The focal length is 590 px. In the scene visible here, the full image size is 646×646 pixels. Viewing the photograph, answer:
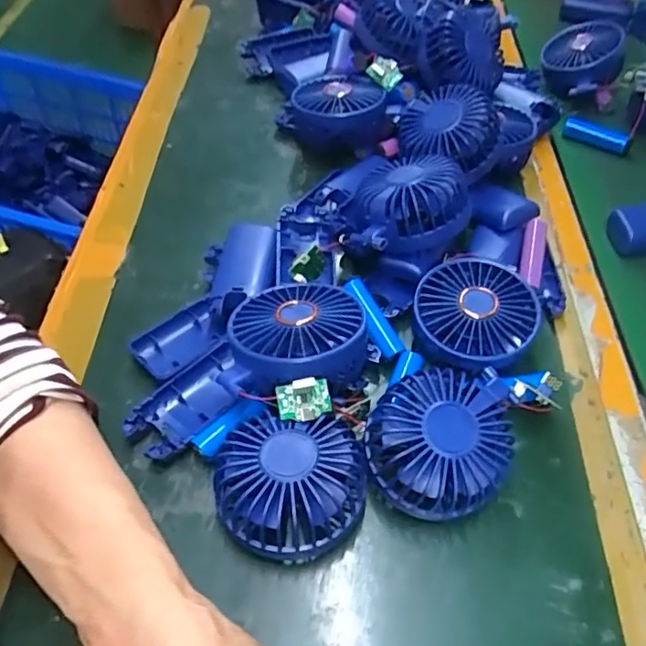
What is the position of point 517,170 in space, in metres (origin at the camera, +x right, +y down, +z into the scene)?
(0.191, -0.150, 0.578)

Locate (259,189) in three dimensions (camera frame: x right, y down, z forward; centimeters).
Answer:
(-5.8, -12.4, 56.9)

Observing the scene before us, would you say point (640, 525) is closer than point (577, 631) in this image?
No

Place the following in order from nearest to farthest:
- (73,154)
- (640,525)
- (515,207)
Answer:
1. (640,525)
2. (515,207)
3. (73,154)

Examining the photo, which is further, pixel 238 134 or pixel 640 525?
pixel 238 134

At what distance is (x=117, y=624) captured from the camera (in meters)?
0.249

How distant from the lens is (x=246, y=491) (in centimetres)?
32.1

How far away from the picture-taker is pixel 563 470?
0.367m

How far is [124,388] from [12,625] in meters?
0.152

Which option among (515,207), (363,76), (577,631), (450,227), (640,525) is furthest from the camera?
(363,76)

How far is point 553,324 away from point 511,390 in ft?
0.354

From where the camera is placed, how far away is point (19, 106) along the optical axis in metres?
1.554

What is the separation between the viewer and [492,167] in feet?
1.711

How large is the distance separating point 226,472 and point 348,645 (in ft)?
0.368

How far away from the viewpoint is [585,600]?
1.023 ft

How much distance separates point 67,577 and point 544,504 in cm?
26.5

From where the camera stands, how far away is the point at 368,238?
44.0 centimetres

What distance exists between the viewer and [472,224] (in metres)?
0.516

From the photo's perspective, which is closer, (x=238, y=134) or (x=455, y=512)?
(x=455, y=512)

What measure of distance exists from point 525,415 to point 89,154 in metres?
1.466

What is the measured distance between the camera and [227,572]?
33.3 centimetres

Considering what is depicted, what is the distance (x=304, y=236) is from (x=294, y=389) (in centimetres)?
18.1

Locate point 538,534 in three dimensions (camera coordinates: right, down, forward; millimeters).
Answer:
(129, 126, 340)
